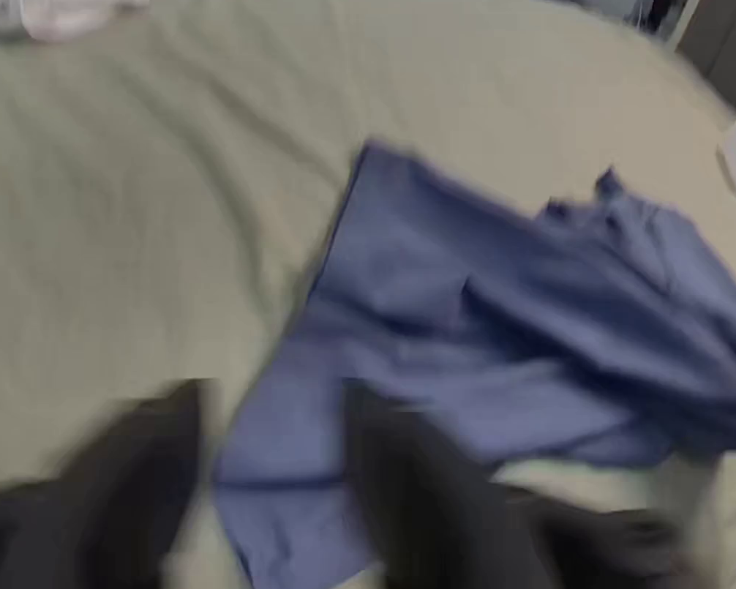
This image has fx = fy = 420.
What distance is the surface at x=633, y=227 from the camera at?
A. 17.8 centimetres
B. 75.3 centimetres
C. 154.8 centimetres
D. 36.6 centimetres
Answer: D. 36.6 centimetres
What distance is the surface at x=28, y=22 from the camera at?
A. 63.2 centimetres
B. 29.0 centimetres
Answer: B. 29.0 centimetres
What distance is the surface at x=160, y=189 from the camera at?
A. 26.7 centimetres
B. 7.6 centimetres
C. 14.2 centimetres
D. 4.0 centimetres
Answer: A. 26.7 centimetres
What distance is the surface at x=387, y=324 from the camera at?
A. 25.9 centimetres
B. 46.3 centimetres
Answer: A. 25.9 centimetres
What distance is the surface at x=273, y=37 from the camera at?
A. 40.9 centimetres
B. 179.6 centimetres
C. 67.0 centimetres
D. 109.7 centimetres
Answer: A. 40.9 centimetres
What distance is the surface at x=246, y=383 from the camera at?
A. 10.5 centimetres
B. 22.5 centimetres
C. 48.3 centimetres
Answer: B. 22.5 centimetres
